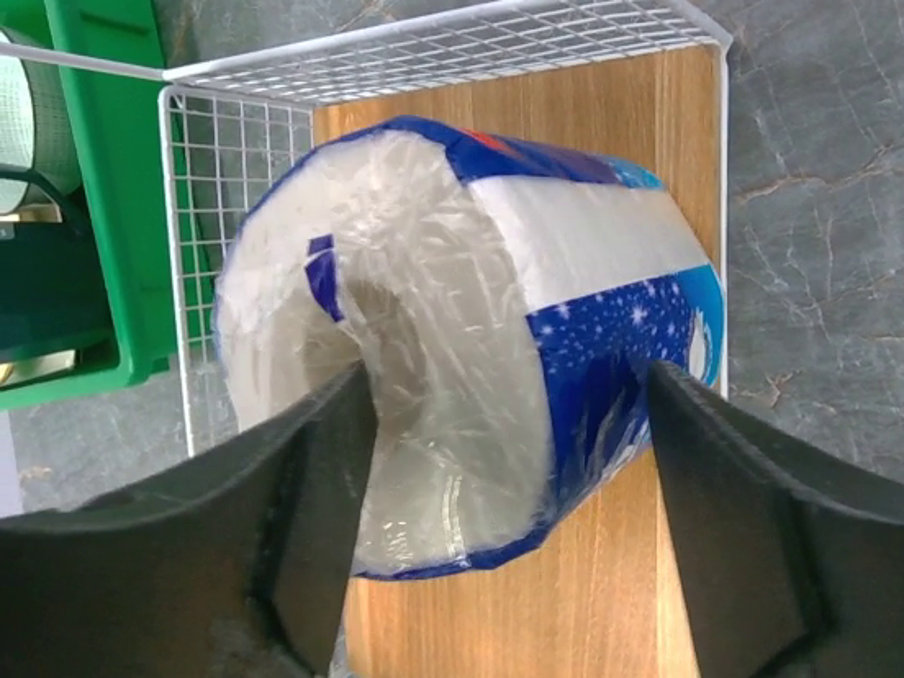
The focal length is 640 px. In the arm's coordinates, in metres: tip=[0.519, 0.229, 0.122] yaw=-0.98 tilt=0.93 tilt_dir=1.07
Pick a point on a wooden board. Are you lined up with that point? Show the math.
Wooden board: at (655, 582)
Going straight down, the gripper lands at: (512, 375)
Error right in the picture ≈ 0.002 m
Error up in the picture ≈ -0.094 m
Picture right, in the arm's axes = (cos(yaw), sin(yaw)) = (cos(-0.98), sin(-0.98)) = (0.557, -0.830)
Picture up, in the arm's axes = (-sin(yaw), cos(yaw)) = (0.830, 0.557)
Move = error right * picture right + error up * picture up = 0.002 * (0.557, -0.830) + (-0.094) * (0.830, 0.557) = (-0.077, -0.054) m
New position = tip + move = (0.519, 0.229) + (-0.077, -0.054) = (0.442, 0.175) m
Length of the move = sqrt((-0.077)^2 + (-0.054)^2) = 0.094 m
Lined up (within 0.02 m)? 0.094 >= 0.02, so no
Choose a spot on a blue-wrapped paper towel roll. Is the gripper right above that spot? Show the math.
Blue-wrapped paper towel roll: at (493, 352)
Going straight down, the gripper lands at: (512, 375)
Error right in the picture ≈ 0.010 m (as if seen from straight overhead; perspective puts the point's pixel left of the landing spot)
Error up in the picture ≈ 0.009 m
Picture right, in the arm's axes = (cos(yaw), sin(yaw)) = (cos(-0.98), sin(-0.98)) = (0.557, -0.830)
Picture up, in the arm's axes = (-sin(yaw), cos(yaw)) = (0.830, 0.557)
Move = error right * picture right + error up * picture up = 0.010 * (0.557, -0.830) + 0.009 * (0.830, 0.557) = (0.013, -0.003) m
New position = tip + move = (0.519, 0.229) + (0.013, -0.003) = (0.532, 0.226) m
Length of the move = sqrt(0.013^2 + (-0.003)^2) = 0.013 m
Lined up (within 0.02 m)? 0.013 < 0.02, so yes
